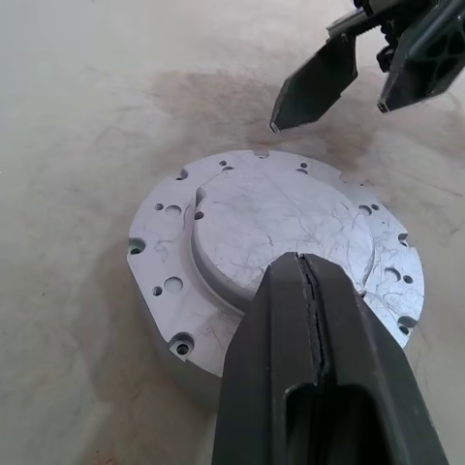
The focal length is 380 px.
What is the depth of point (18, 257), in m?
0.137
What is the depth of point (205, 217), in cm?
11.4
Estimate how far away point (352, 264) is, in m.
0.114
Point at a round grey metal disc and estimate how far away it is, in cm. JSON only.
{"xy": [211, 227], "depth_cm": 11.2}
